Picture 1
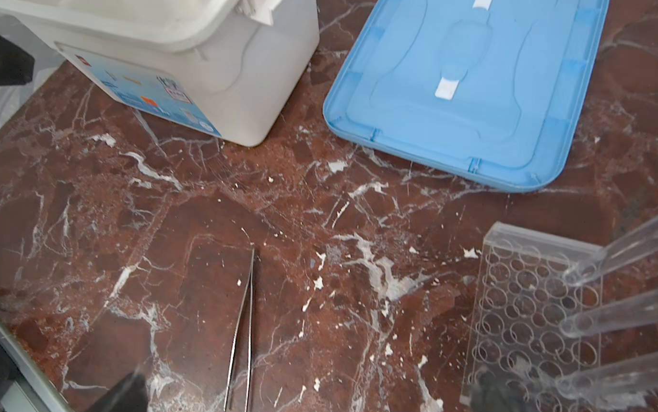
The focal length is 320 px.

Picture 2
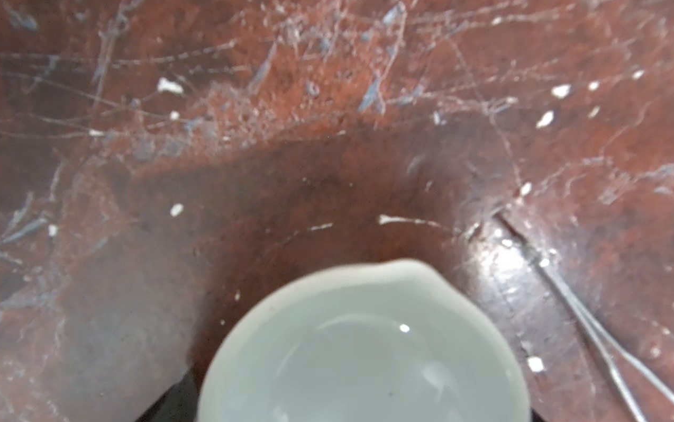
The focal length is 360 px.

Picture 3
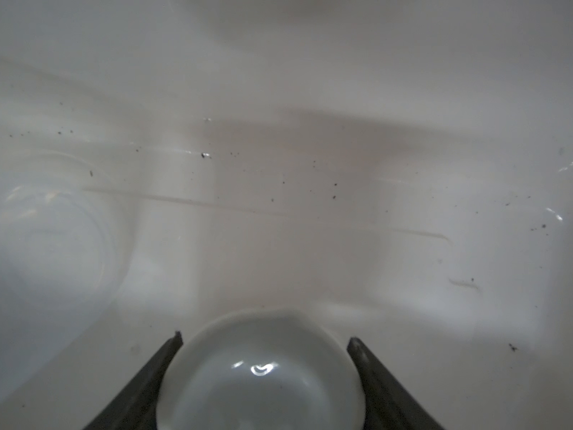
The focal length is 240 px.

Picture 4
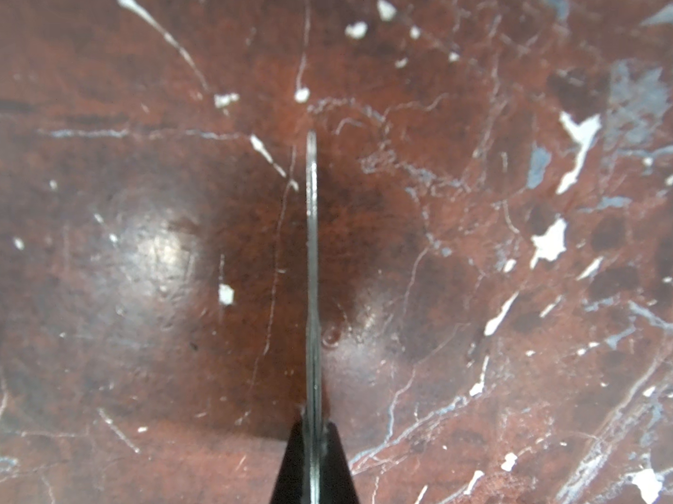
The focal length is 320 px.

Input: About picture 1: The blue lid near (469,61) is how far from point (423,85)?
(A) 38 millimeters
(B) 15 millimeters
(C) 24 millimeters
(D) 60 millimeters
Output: D
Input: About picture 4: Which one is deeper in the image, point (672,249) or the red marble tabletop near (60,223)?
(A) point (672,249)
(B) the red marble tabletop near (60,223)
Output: A
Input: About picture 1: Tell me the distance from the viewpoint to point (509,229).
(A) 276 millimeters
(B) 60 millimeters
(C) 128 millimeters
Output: A
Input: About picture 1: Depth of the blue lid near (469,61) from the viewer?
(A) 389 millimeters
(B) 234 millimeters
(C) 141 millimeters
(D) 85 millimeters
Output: A
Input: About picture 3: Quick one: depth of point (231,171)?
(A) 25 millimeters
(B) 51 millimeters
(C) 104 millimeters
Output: C
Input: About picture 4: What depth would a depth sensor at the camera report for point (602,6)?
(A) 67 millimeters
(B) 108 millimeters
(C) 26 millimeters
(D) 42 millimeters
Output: A
